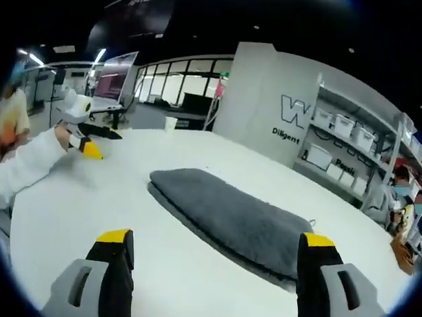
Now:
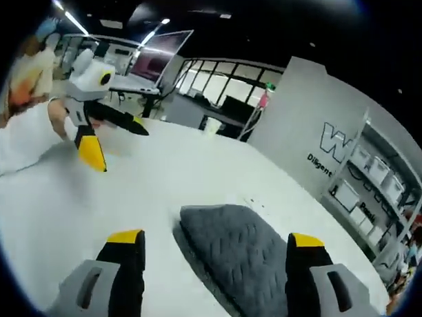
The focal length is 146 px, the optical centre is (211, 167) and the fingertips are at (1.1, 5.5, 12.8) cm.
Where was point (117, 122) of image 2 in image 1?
[99, 133]
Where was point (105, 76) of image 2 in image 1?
[88, 104]
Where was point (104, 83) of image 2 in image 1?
[87, 109]
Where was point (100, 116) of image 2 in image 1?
[87, 132]
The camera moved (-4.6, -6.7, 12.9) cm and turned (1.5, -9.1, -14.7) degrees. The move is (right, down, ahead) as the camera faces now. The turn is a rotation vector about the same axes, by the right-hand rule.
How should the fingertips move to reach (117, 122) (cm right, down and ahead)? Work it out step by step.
In image 1: (99, 133)
Lens distortion: too large to triangulate
Estimated depth ≈ 22.6 cm
Right of the camera ≈ -17.8 cm
Down from the camera ≈ -8.4 cm
Offset = (right, down, depth) - fingertips = (-17.8, -8.4, 22.6) - (1.1, 5.5, 12.8) = (-18.9, -13.9, 9.8) cm
Would closing now pinch that exact spot? no
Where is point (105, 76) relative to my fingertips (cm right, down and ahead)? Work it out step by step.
In image 1: (88, 104)
Lens distortion: too large to triangulate
Estimated depth ≈ 14.5 cm
Right of the camera ≈ -16.2 cm
Down from the camera ≈ -13.9 cm
Offset = (right, down, depth) - fingertips = (-16.2, -13.9, 14.5) - (1.1, 5.5, 12.8) = (-17.3, -19.4, 1.7) cm
Would closing now pinch that exact spot? no
